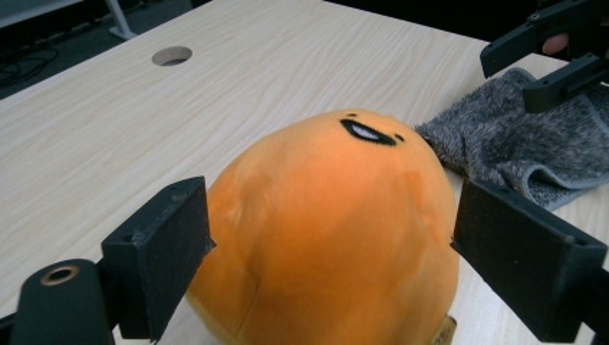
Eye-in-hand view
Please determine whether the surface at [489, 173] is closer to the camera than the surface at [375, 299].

No

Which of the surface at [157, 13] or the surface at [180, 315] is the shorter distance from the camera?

The surface at [180, 315]

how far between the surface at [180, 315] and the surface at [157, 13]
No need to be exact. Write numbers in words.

Two thousand three hundred ninety millimetres

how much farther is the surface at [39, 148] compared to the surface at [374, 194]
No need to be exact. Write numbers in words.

One hundred seventy-seven millimetres

